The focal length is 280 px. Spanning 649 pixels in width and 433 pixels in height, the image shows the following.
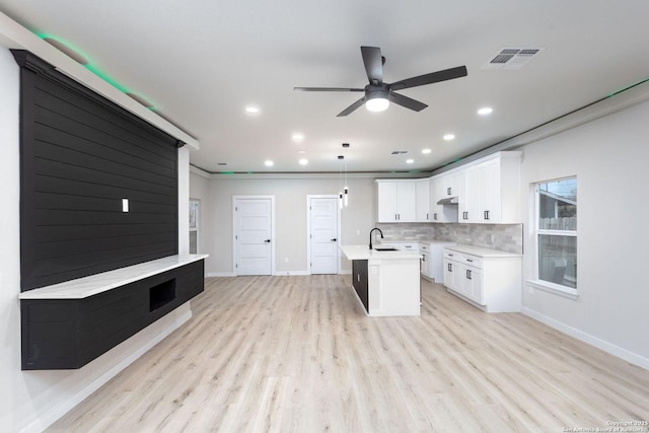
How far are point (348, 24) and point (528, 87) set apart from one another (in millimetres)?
2019

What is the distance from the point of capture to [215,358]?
9.85 ft

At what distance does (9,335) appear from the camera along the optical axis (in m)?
1.80

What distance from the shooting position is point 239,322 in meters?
4.03

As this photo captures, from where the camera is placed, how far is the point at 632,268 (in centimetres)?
287

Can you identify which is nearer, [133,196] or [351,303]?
[133,196]

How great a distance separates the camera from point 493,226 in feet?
16.7

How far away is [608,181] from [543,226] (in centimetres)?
120

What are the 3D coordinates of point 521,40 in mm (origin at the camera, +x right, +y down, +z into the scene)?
(1383, -1237, 1972)

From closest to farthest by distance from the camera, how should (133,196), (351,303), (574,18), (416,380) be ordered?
(574,18) → (416,380) → (133,196) → (351,303)

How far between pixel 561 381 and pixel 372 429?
1.86 meters

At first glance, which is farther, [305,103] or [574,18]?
[305,103]

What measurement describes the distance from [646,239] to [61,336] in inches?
197

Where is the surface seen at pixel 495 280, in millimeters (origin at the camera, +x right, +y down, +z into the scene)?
(2677, 1001, 4406)

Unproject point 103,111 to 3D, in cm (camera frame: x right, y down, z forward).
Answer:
(-204, -98, 260)

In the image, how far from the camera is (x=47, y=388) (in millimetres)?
2023

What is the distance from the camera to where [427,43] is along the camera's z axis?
2002 millimetres

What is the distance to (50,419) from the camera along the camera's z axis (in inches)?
79.8

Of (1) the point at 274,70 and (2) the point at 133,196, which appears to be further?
(2) the point at 133,196

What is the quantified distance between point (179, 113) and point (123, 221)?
136 centimetres

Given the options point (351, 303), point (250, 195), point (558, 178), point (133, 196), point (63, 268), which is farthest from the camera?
point (250, 195)

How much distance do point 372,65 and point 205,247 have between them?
639 cm

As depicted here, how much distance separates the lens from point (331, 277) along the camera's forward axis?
23.3 ft
